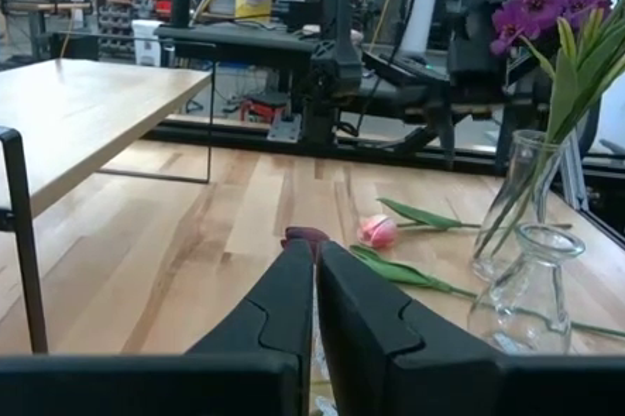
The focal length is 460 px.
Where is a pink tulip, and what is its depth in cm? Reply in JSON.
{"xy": [377, 231], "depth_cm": 47.7}
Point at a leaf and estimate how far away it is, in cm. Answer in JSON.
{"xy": [408, 212], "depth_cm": 54.9}
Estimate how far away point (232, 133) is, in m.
0.774
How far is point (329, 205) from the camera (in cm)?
58.4
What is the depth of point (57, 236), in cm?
46.0
